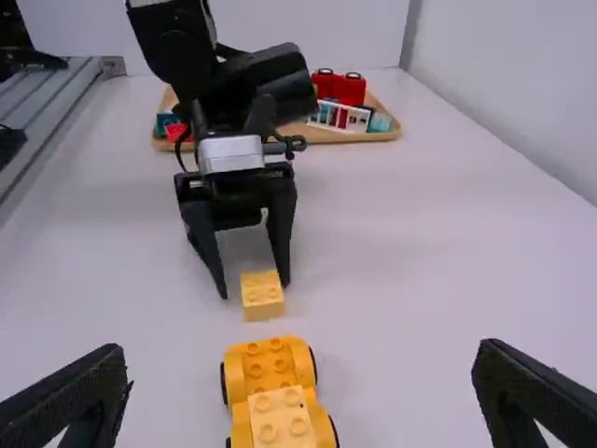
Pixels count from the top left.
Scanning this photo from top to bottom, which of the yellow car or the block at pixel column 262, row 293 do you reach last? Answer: the yellow car
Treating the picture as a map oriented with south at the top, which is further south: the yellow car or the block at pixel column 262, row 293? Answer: the block
